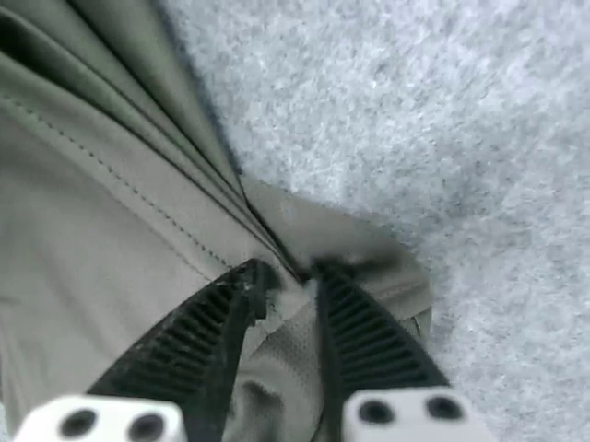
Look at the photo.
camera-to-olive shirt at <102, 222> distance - 141 millimeters
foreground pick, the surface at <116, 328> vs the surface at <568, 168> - the surface at <568, 168>
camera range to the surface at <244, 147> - 126 millimeters
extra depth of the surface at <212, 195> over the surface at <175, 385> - 45 millimeters
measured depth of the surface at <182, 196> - 128 millimeters
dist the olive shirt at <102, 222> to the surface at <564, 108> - 144 millimeters
